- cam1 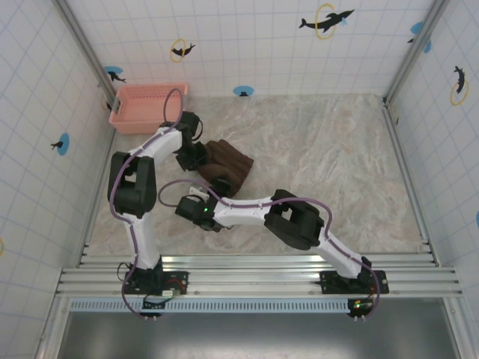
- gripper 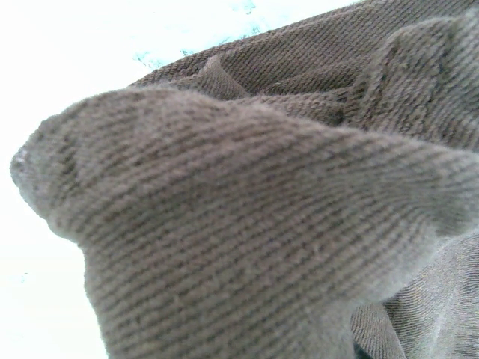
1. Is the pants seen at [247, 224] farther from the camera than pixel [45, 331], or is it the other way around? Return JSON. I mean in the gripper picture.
{"answer": "pixel [45, 331]"}
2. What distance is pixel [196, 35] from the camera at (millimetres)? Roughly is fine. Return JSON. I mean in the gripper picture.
{"answer_mm": 92}
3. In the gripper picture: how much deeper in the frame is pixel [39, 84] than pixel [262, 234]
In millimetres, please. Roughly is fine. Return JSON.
{"answer_mm": 36}
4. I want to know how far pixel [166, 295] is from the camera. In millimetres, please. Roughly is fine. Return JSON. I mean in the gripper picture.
{"answer_mm": 51}
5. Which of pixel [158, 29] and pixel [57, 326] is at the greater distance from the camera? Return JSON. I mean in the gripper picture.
{"answer": "pixel [57, 326]"}
